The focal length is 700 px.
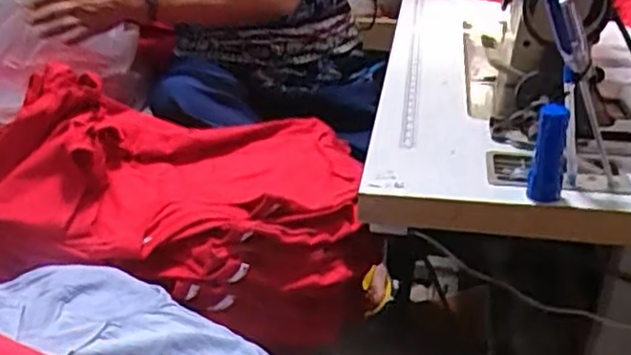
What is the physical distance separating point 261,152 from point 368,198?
0.328m

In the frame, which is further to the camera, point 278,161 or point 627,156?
point 278,161

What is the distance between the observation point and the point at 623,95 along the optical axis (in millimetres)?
981

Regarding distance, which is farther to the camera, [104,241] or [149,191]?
[149,191]

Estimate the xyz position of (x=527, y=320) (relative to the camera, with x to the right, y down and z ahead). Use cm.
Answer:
(44.8, 30.2, 148.1)

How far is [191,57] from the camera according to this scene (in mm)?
1308

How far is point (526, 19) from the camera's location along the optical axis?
2.734ft

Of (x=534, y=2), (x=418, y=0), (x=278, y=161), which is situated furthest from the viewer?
(x=418, y=0)

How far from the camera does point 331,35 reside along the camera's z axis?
4.379 ft

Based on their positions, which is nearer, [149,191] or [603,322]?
[603,322]

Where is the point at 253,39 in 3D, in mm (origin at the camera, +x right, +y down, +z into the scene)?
(-113, -250, 1276)

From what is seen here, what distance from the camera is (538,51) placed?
862mm

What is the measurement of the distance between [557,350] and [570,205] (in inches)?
33.63

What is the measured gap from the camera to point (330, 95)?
4.485 feet

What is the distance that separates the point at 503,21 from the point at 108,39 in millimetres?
723

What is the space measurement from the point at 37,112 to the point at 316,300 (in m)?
0.438

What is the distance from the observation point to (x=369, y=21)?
162.8cm

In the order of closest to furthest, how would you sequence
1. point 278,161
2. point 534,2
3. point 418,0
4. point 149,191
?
point 534,2
point 149,191
point 278,161
point 418,0

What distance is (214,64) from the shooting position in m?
1.290

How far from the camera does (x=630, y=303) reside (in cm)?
84.8

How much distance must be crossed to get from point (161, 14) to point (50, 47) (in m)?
0.201

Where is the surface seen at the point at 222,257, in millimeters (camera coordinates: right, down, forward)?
(-109, 94, 819)

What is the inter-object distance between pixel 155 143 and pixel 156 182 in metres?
0.086
